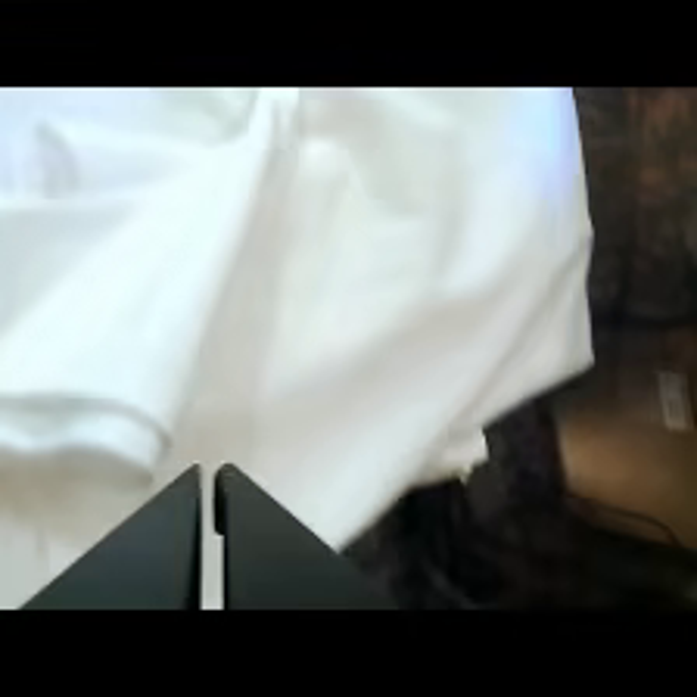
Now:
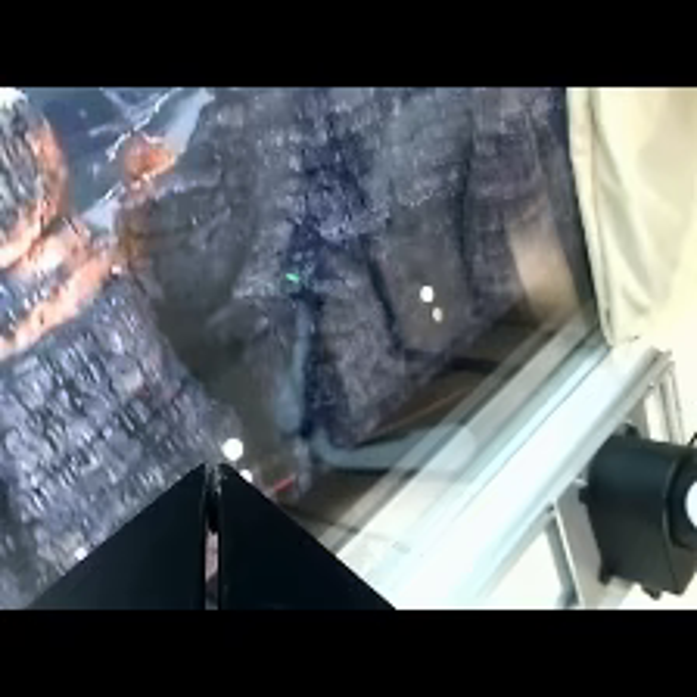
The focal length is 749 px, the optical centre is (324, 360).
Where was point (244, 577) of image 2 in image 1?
on the gripper
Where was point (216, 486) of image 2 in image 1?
on the gripper
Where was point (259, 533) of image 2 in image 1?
on the gripper
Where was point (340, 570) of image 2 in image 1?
on the gripper
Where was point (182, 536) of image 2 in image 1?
on the gripper
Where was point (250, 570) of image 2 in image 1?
on the gripper
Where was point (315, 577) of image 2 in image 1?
on the gripper
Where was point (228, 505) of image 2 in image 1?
on the gripper
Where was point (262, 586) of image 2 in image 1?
on the gripper
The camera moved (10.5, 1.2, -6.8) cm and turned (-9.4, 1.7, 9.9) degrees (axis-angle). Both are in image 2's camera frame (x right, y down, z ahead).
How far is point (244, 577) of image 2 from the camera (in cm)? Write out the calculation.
Match in image 1: it moves with the camera, so can't triangulate
Estimated depth ~ 10.9 cm
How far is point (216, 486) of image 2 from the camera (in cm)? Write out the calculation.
Match in image 1: it moves with the camera, so can't triangulate
Estimated depth ~ 14.7 cm
